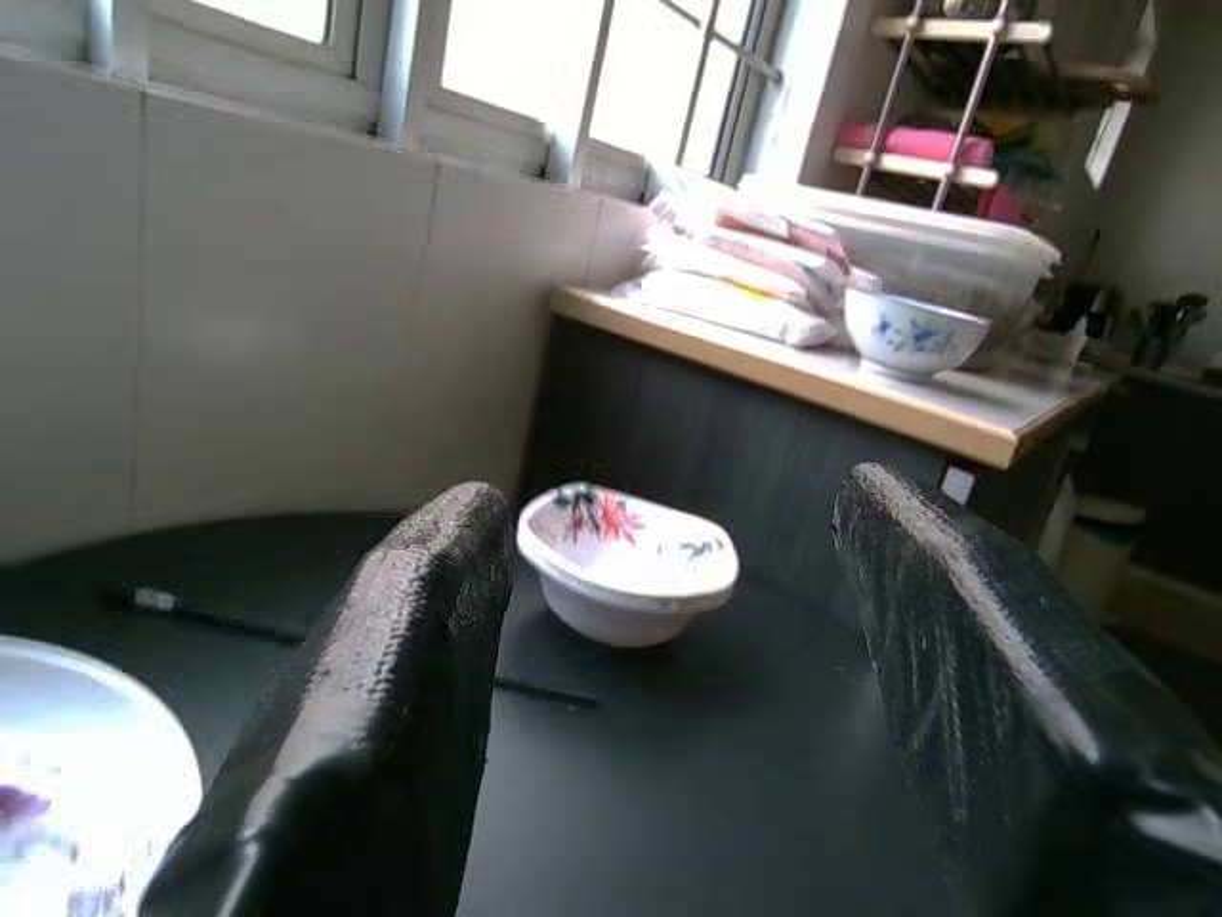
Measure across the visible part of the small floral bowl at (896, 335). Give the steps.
Physical span ≈ 10.1 cm
Edges: (846, 324), (973, 353)
Apparent span = √((973 − 846)² + (353 − 324)²) = 130 px
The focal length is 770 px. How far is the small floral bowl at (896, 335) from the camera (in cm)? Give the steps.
Distance = focal length × physical span ÷ apparent span = 770 × 10.1 ÷ 130 = 59.8 cm
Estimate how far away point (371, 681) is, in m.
0.061
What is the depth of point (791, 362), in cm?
60.7
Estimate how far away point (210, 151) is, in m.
0.438
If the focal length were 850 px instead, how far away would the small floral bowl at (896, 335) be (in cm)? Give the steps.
Distance = focal length × physical span ÷ apparent span = 850 × 10.1 ÷ 130 = 66.0 cm
